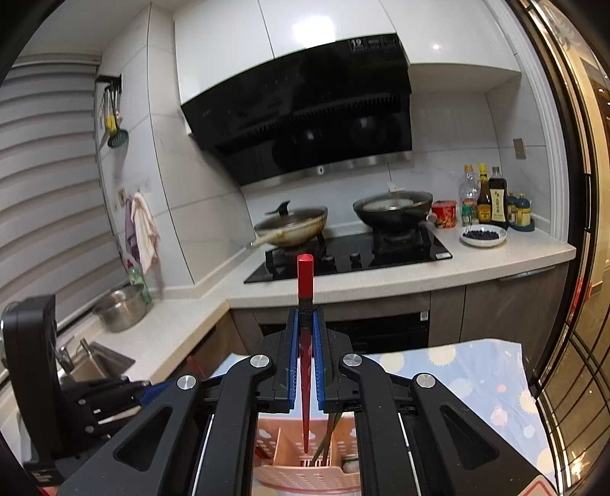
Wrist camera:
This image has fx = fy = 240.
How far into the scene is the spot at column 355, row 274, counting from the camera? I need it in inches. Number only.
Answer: 29.7
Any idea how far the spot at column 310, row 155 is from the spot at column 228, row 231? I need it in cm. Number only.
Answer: 54.0
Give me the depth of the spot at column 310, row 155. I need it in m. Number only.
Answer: 1.039
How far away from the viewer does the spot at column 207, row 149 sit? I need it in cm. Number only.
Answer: 92.8
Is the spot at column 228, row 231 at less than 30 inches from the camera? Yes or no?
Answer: no
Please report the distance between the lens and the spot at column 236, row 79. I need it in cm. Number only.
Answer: 68.4
